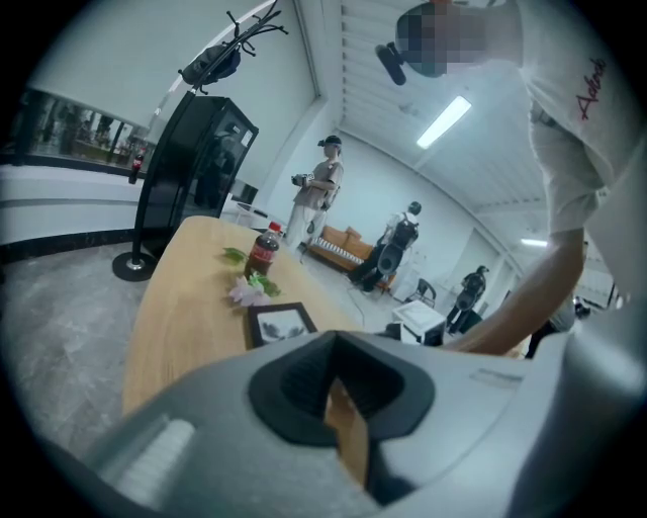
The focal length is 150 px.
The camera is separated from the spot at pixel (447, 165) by 228.7 centimeters.
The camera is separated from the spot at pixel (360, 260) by 275.4 centimeters.
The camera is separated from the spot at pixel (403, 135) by 228.2 centimeters.
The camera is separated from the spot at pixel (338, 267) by 296.5 centimeters.
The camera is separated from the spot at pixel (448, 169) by 237.6 centimeters.
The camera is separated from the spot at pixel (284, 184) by 238.4 centimeters.
